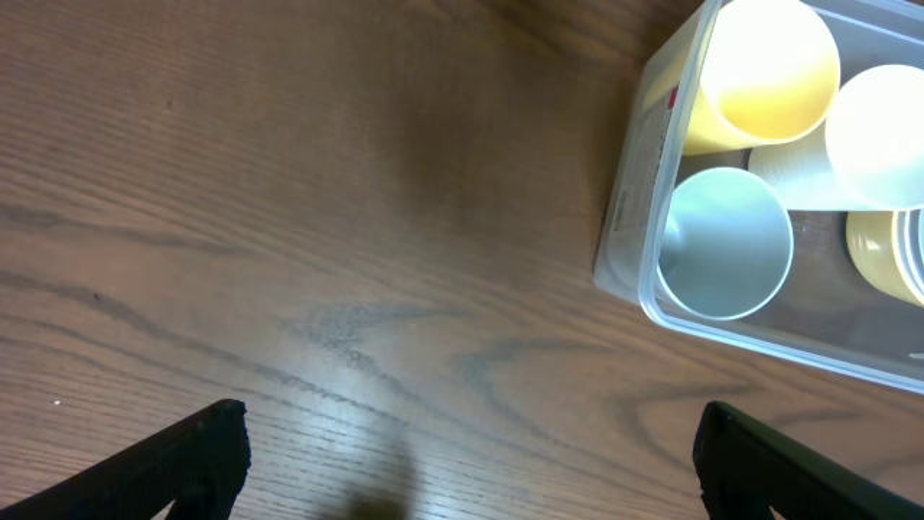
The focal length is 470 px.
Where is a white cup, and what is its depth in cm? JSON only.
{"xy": [726, 250], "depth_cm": 27.4}
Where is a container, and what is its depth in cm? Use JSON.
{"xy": [832, 325], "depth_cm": 33.5}
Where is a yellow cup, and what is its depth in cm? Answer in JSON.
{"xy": [771, 67], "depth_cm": 25.5}
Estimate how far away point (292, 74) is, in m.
0.29
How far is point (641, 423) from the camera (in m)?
0.33
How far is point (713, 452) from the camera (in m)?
0.09
